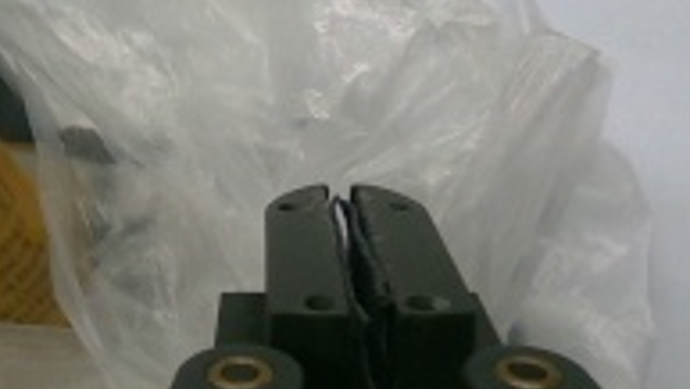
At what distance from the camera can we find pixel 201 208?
148mm

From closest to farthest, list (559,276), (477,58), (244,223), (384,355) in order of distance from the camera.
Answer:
(384,355) < (559,276) < (244,223) < (477,58)

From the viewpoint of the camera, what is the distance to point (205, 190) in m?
0.154

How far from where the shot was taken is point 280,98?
0.171 meters

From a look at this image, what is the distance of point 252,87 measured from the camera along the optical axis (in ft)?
0.570

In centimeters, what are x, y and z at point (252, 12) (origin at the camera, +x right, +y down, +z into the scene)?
(-2.3, -4.4, 18.8)

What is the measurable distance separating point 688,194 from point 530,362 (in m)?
0.092

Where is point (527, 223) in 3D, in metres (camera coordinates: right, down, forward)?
(0.029, 0.005, 0.129)

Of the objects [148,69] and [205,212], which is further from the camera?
[148,69]

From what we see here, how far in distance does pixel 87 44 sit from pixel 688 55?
0.137 m

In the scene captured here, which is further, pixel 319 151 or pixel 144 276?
pixel 319 151

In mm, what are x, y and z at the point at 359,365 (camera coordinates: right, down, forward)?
(1, 18, 83)

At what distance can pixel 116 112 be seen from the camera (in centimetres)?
17.0

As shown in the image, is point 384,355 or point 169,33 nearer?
point 384,355

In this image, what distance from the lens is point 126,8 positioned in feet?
0.630

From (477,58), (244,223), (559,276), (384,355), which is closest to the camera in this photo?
(384,355)

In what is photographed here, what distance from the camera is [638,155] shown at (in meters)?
0.158

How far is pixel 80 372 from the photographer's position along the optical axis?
0.373 feet

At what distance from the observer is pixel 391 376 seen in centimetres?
7.9

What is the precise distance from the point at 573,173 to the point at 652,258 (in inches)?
0.79

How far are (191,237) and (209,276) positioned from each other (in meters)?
0.010

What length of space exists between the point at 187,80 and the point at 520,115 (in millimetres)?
75

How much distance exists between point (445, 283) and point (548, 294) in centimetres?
4.3
